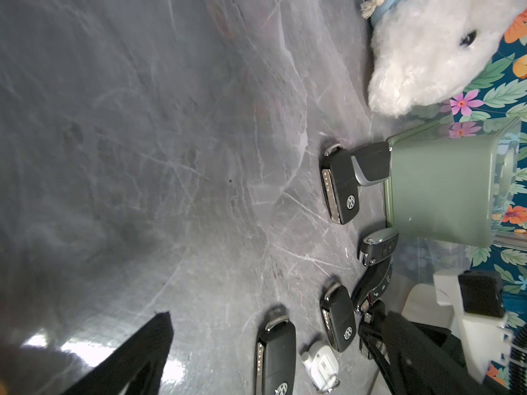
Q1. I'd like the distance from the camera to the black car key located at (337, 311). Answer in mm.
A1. 211

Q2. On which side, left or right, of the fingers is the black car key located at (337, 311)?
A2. right

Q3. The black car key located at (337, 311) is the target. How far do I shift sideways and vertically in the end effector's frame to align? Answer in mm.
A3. right: 53, down: 97

